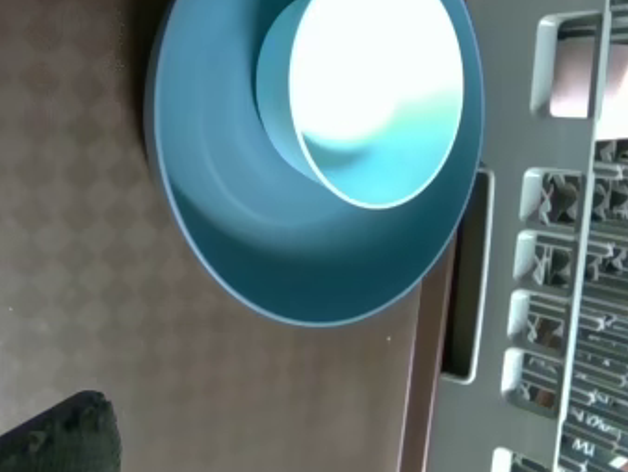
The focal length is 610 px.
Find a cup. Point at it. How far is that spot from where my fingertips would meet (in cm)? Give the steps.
Where the fingertips would meet: pixel (376, 421), depth ~ 9.5 cm
Cup: pixel (361, 84), depth ~ 34.7 cm
Ahead = object depth - fingertip depth = 34.7 - 9.5 = 25.2 cm
Right of the fingertips ~ -1.1 cm
Down from the fingertips ~ -10.4 cm
Distance = sqrt(ahead**2 + right**2 + down**2) = sqrt(25.2**2 + (-1.1)**2 + (-10.4)**2) = 27.3 cm
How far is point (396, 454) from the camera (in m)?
0.42
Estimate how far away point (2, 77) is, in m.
0.23
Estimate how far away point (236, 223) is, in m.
0.31
